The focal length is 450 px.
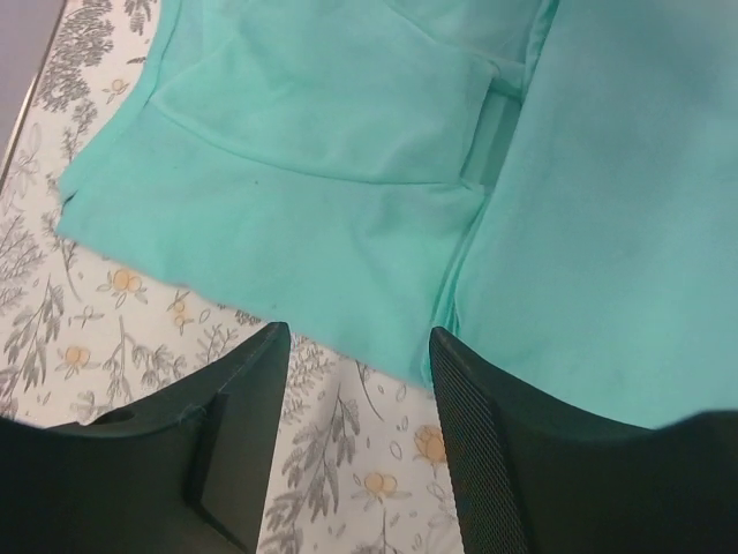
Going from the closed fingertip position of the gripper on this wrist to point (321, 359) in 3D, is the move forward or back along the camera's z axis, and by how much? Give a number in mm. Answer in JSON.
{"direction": "forward", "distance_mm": 104}

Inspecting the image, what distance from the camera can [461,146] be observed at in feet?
0.80

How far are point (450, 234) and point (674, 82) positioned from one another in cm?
13.6

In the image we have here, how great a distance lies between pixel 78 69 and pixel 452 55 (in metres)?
0.24

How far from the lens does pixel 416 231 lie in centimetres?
24.7

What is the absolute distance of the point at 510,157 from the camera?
0.24 metres

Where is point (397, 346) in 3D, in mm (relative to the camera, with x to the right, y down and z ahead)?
(20, 36, 246)

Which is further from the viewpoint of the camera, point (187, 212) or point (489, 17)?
point (187, 212)

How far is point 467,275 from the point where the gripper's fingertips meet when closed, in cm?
11.1

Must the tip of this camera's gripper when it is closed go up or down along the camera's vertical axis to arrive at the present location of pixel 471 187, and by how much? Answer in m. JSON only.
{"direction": "up", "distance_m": 0.068}

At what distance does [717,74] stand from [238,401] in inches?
10.78

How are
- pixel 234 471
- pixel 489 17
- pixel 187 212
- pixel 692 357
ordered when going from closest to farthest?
pixel 234 471, pixel 692 357, pixel 489 17, pixel 187 212

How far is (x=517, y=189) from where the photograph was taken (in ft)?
0.78

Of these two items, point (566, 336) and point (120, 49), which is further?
point (120, 49)

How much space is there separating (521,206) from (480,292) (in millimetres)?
50

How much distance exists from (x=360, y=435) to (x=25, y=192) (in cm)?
26.9

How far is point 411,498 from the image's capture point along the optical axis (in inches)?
9.47

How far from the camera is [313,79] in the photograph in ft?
0.86

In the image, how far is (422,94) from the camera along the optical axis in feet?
0.82

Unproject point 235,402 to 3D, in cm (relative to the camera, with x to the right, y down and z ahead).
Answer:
(-2.5, 2.4, 9.0)

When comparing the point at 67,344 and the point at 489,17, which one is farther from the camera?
the point at 67,344

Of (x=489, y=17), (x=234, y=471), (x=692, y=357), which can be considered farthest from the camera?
(x=489, y=17)

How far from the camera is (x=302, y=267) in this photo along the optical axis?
25.8 cm

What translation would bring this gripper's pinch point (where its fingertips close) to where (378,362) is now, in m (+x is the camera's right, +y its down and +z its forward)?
(0.012, 0.027, 0.098)

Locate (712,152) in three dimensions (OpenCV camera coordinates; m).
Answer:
(0.175, -0.064, 0.222)

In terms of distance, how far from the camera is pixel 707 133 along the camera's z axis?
0.22 metres

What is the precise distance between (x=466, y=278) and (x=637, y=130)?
115 millimetres
